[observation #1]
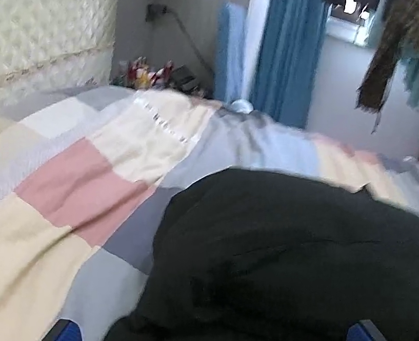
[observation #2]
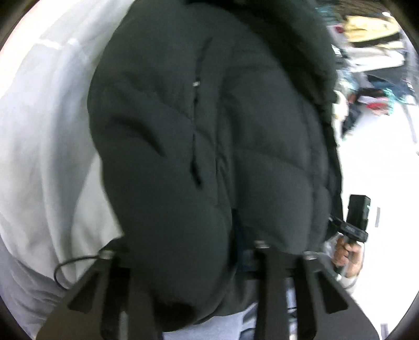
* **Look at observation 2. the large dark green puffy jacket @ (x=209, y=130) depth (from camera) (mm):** 145
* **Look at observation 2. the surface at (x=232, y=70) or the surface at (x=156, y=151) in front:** surface at (x=156, y=151)
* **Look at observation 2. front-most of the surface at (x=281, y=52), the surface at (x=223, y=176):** surface at (x=223, y=176)
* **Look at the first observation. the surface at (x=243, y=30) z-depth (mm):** 1163
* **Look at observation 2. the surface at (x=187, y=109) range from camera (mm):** 126
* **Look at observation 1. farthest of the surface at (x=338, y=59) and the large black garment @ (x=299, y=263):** surface at (x=338, y=59)
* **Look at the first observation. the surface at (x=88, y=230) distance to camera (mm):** 406
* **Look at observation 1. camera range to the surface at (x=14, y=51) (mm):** 606
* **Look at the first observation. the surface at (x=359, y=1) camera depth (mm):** 1435
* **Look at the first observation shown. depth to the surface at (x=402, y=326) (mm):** 227
